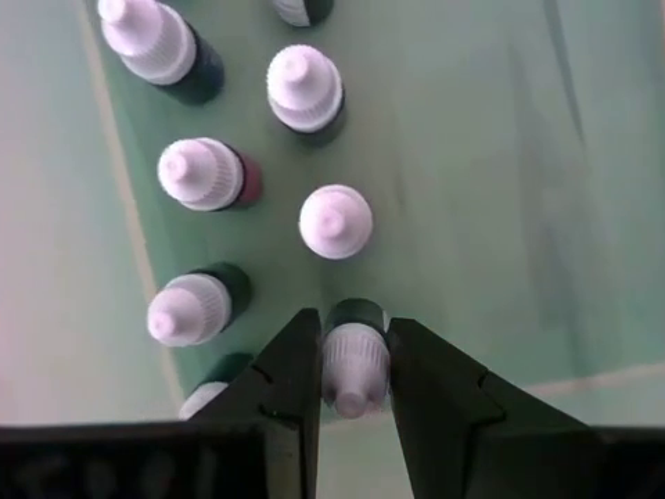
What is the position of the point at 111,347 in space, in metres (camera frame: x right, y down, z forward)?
(-0.075, 0.033, 0.148)

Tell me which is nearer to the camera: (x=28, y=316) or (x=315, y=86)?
(x=315, y=86)

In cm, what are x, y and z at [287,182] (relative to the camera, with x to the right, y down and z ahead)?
(-1.4, -2.1, 14.0)

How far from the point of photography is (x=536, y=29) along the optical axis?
133 mm

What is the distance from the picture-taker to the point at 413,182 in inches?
5.45

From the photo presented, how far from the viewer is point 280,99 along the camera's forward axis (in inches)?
3.89

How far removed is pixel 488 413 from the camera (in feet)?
0.203

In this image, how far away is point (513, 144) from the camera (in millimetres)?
136

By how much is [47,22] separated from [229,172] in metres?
0.091

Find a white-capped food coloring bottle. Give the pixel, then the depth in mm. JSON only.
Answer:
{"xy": [355, 363], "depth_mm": 89}

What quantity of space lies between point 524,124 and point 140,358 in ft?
0.468

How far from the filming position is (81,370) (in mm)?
149

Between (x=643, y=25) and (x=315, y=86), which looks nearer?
(x=315, y=86)

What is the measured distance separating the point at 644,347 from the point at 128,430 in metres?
0.154

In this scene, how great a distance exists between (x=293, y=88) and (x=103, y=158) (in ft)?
0.263

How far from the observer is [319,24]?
0.136 m

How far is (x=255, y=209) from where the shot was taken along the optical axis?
14.1 cm
